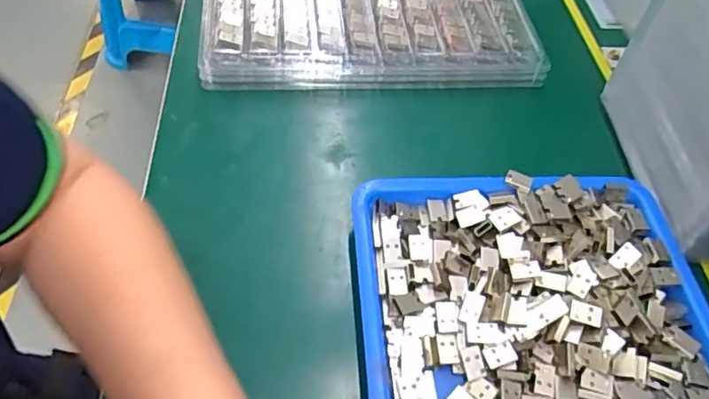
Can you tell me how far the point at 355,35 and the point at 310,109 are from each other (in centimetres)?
8.0

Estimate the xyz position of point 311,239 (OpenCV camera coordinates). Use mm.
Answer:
(-29, 27, 391)

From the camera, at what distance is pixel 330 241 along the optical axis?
39.1 cm

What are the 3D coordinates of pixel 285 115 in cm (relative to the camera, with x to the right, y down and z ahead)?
(-5.6, -6.8, 46.1)

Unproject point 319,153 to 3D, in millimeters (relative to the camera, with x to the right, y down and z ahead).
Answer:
(-27, -36, 436)

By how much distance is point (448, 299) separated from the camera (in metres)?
0.35

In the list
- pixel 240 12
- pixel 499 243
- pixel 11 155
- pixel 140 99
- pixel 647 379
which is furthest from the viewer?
pixel 140 99

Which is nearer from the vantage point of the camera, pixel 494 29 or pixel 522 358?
pixel 522 358

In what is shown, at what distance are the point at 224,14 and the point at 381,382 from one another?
33.4cm

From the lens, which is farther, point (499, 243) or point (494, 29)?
point (494, 29)

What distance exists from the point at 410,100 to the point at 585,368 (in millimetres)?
253

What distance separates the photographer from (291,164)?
42.7cm

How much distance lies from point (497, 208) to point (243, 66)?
0.776 feet

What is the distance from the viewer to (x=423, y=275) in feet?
1.18

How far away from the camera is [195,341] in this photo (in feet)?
0.79

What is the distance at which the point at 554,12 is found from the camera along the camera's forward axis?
57.2 cm

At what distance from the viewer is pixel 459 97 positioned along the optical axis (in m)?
0.49

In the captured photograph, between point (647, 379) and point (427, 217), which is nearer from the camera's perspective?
point (647, 379)

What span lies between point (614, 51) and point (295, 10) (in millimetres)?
302

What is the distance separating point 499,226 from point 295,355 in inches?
6.11

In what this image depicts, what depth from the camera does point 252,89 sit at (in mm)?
475

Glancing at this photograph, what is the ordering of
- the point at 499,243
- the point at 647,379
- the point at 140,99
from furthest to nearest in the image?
1. the point at 140,99
2. the point at 499,243
3. the point at 647,379

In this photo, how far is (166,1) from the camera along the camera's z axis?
187.4 cm
